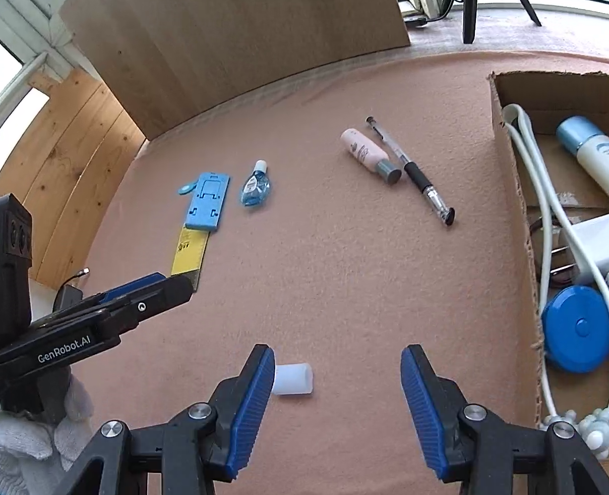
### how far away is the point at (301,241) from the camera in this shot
around 263 mm

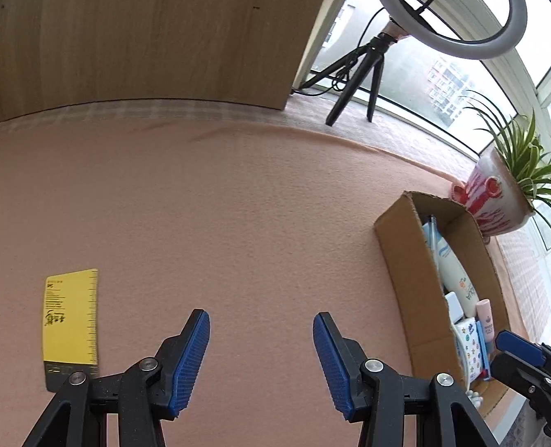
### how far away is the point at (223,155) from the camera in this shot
around 267 mm

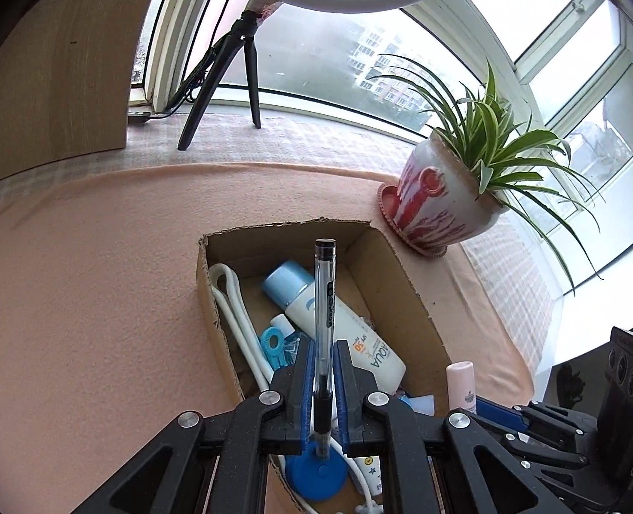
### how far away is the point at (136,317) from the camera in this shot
around 169 mm

